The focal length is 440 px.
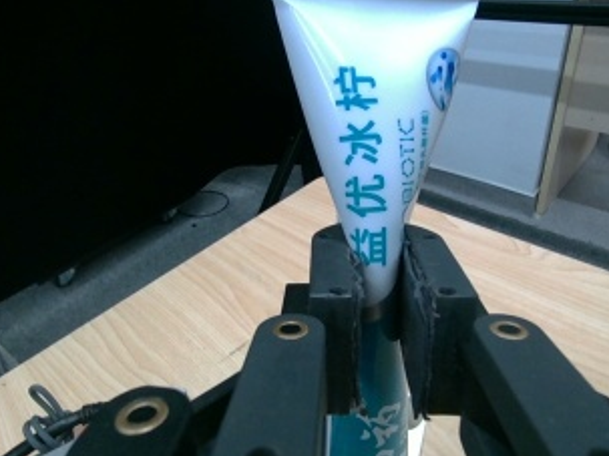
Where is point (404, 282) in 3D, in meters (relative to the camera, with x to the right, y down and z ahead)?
(0.021, 0.011, 0.091)

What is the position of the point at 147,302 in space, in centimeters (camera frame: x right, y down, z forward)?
(-16.1, 7.7, 46.2)

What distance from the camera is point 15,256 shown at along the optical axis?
4.379 ft

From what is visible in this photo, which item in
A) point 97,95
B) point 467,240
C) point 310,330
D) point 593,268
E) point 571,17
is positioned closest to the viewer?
point 310,330

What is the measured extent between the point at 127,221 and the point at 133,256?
129mm

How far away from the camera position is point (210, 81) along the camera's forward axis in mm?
1559

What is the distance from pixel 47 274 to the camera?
4.667 feet

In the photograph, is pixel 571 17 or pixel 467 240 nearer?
pixel 467 240

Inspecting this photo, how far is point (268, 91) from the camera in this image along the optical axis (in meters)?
1.754

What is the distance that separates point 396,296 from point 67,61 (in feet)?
4.546

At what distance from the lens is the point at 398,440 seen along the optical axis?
0.107 metres

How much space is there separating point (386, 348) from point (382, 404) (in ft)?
0.048

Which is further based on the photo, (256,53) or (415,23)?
(256,53)

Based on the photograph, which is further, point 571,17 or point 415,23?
point 571,17

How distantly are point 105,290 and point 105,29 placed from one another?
0.794 m

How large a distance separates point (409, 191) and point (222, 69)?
1617mm

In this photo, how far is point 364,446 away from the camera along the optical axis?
0.335 ft

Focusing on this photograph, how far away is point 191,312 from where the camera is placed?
440 mm

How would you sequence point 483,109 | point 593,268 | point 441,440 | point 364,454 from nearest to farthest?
point 364,454 < point 441,440 < point 593,268 < point 483,109

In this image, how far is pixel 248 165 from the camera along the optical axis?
1.838 metres

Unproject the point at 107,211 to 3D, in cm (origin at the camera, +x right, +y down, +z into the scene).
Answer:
(-64.4, -5.2, 148.2)

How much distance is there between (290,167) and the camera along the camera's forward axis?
5.134 feet

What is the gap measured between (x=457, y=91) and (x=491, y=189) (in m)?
0.362
